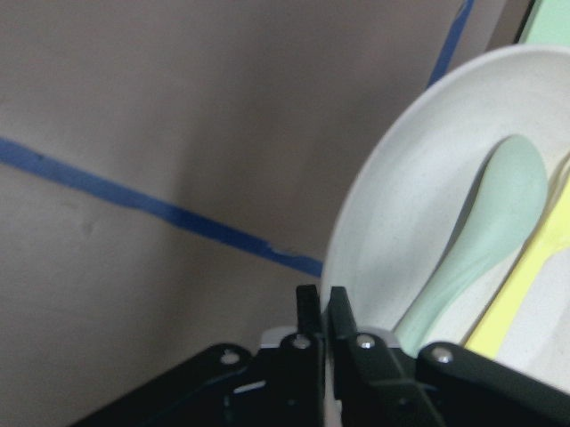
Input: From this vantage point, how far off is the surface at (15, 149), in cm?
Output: around 18.6cm
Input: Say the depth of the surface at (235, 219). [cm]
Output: around 22.9cm
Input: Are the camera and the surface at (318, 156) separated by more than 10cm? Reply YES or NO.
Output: YES
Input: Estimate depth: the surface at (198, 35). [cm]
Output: around 20.6cm
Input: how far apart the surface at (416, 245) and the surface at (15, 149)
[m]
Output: around 0.186m
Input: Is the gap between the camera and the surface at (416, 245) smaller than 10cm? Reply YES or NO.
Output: NO
